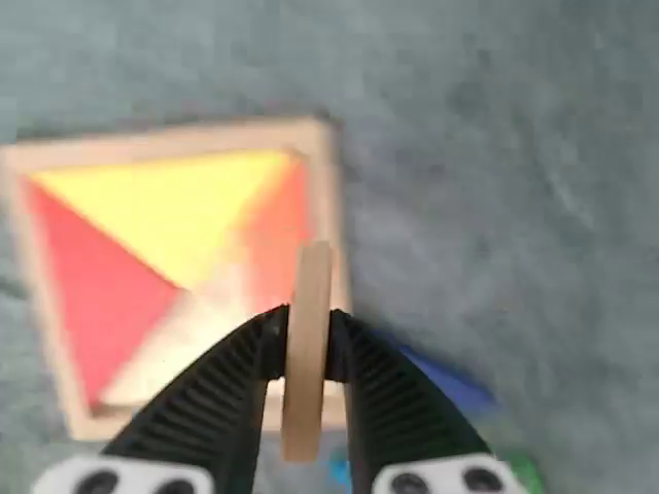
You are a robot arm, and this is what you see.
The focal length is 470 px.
- front-most of the spot at x=298, y=178, the spot at x=95, y=351: The spot at x=298, y=178.
- depth to the spot at x=171, y=60: 17.3cm.
- the spot at x=519, y=46 depth estimate: 16.6cm.
- line length the spot at x=401, y=253 to the spot at x=298, y=178: 5.1cm.
- range to the spot at x=450, y=304: 19.1cm.
- the spot at x=401, y=253 distance from viewpoint: 18.7cm.
